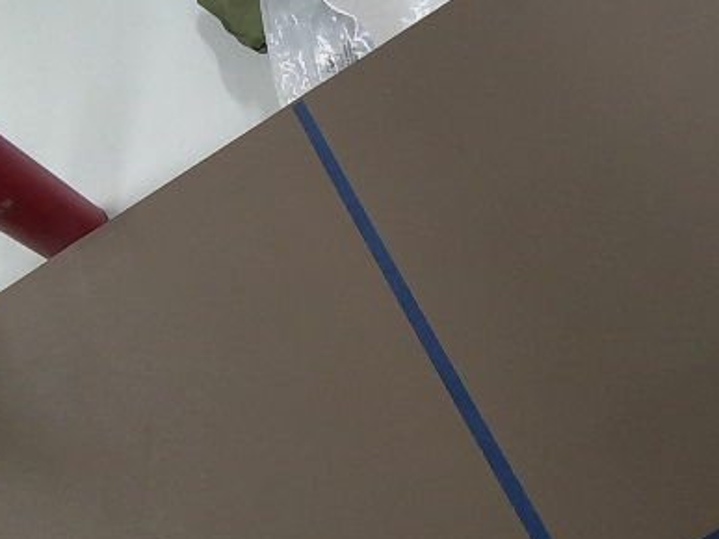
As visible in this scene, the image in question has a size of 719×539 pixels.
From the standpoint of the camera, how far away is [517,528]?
47.1 cm

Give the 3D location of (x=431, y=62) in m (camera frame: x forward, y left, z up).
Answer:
(0.616, -0.052, 0.147)

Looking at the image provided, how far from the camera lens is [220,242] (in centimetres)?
61.9

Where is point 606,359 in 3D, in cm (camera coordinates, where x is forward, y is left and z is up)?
(49.0, -14.2, -5.2)

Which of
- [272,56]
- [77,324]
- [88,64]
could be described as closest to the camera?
[77,324]

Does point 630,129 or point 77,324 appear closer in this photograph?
point 630,129

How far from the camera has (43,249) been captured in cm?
73.8

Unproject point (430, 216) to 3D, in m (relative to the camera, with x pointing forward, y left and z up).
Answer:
(0.568, -0.047, 0.035)

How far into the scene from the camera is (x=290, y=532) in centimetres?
51.7

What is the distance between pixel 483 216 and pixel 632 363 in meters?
0.135

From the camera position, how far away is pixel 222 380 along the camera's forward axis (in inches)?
22.64

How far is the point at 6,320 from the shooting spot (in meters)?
0.660

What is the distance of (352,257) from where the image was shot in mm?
577

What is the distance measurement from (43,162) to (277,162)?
0.331 meters

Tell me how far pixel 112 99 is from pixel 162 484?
1.436 feet

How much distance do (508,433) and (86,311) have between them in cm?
32.5

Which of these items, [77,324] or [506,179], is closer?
[506,179]

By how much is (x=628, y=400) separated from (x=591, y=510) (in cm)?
6.4

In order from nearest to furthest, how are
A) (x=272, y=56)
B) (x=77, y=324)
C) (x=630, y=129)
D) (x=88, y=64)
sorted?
(x=630, y=129) → (x=77, y=324) → (x=272, y=56) → (x=88, y=64)

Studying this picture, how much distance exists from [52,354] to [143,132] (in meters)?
0.267

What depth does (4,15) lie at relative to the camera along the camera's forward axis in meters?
0.967

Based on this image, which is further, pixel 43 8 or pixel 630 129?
pixel 43 8

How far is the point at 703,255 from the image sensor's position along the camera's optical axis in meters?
0.494
